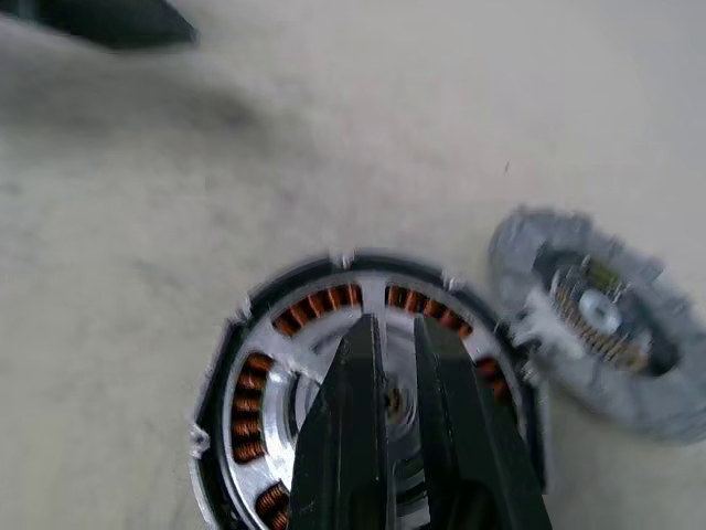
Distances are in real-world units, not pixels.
How far is pixel (x=243, y=407) to pixel (x=495, y=256)?
=> around 0.099 m
distance from camera to pixel (x=300, y=496)?
=> around 0.060 m
Tell me how far into the scene pixel (x=270, y=81) sits, measured from the camera.
=> around 0.206 m
is pixel (x=243, y=407) nearer to camera compared to pixel (x=241, y=203)
Return a boolean.
=> true
Pixel (x=495, y=256) closer than 0.3 m to the lens? Return a boolean.
=> true
